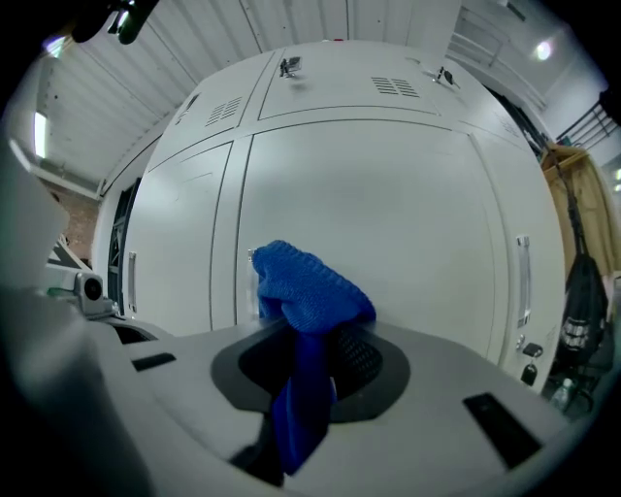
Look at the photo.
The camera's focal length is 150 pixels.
Input: More than 0.2 meters between the camera and the blue cloth at (305, 286)?
A) Yes
B) No
Output: B
Input: Depth of pixel (305, 133) from the viewer?
A) 0.661 meters
B) 0.143 meters
C) 1.420 meters
D) 0.307 meters
Output: B
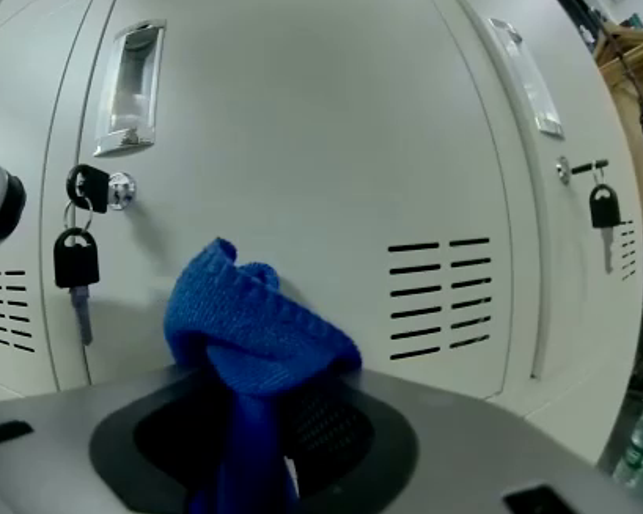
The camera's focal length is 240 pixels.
Input: More than 0.24 meters between the camera and pixel (294, 208)?
A) Yes
B) No
Output: B
Input: Depth of the keyed lock at (76, 260) from the viewer?
A) 0.062 meters
B) 0.029 meters
C) 0.042 meters
Output: A
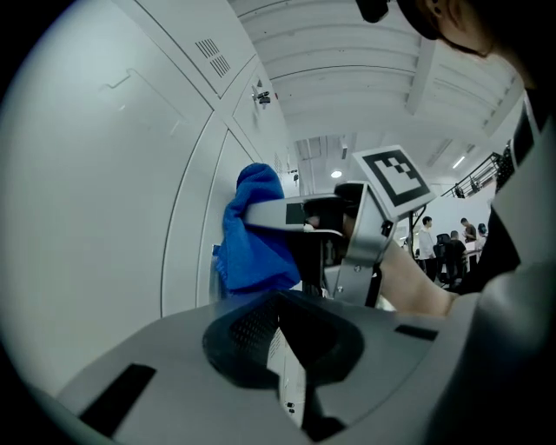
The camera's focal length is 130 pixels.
Input: More than 0.2 meters between the camera and pixel (222, 294)?
A) No
B) Yes
Output: A
Input: Depth of pixel (312, 117) from the viewer?
A) 0.648 meters
B) 1.319 meters
C) 0.924 meters
D) 1.881 meters
Output: B
